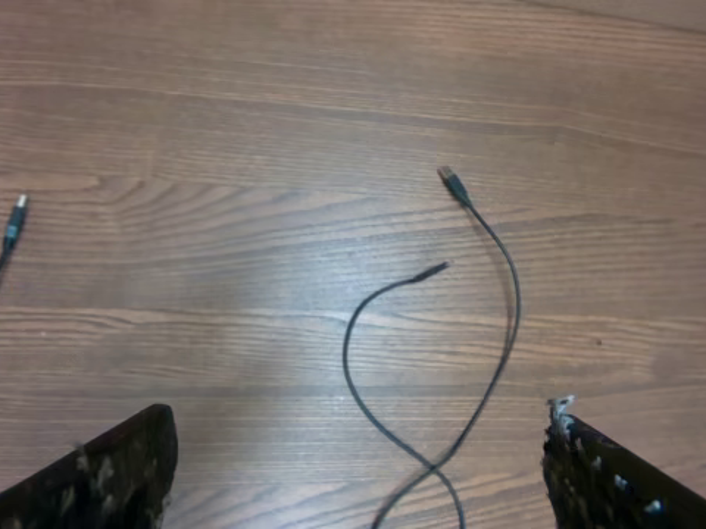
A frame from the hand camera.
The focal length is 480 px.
closer one (the surface at 581,43, the surface at 336,415)	The surface at 336,415
the surface at 52,181 z-depth	17.5 in
viewer distance to the surface at 106,175	17.9 in
the surface at 534,68 observed depth	21.9 in
estimated depth of the surface at 502,228	20.6 in
the surface at 549,206 camera range	21.1 in
